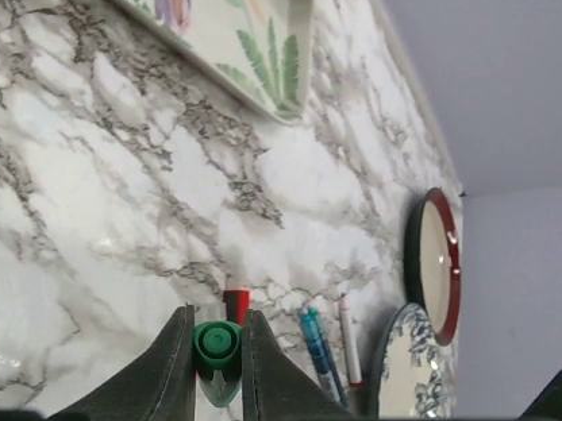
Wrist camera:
Which has the larger depth value, the spot at pixel x=287, y=317 or the spot at pixel x=103, y=331?
Answer:
The spot at pixel x=287, y=317.
The spot at pixel x=211, y=57 further away than the spot at pixel x=349, y=277?
Answer:
No.
Going by depth from the camera, is the spot at pixel x=311, y=111 the nearer one relative to the spot at pixel x=457, y=123?
Answer:
Yes.
So how far away from us is the spot at pixel x=482, y=312 in this picture? Roughly is fine. Don't use digits.
Answer:
Eighty-eight centimetres.
